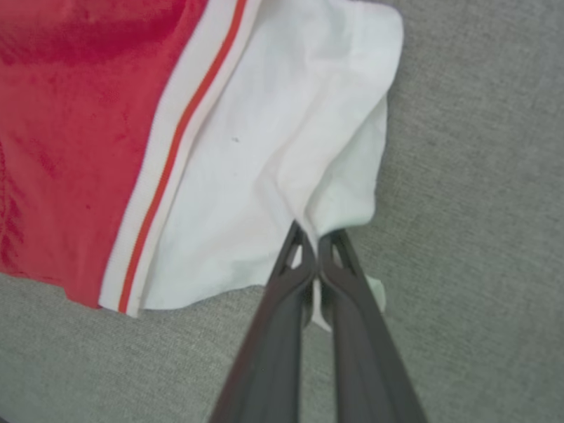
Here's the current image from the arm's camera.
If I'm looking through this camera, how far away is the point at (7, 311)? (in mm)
about 177 millimeters
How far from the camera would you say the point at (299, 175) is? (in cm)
about 10.9 centimeters
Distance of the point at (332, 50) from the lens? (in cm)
about 12.0 centimeters
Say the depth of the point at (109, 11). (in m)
about 0.135 meters
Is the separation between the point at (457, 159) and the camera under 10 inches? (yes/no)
yes
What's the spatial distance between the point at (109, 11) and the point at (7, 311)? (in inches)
about 5.9 inches
